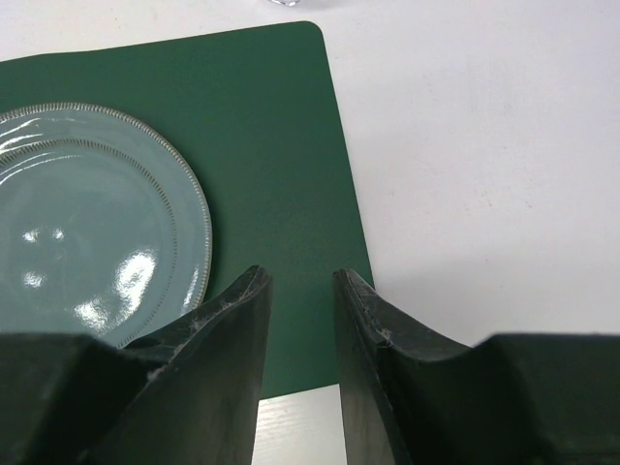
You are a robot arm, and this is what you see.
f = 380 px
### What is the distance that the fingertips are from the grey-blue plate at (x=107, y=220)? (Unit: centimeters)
Close to 20.4 cm.

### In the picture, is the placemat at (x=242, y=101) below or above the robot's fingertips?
The placemat at (x=242, y=101) appears above the robot's fingertips in the picture.

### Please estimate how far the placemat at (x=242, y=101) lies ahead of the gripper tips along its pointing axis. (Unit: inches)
Approx. 7.9 in.

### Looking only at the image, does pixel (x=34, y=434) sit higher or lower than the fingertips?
Pixel (x=34, y=434) is lower in the image.

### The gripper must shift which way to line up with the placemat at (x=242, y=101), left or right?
Easy: left.

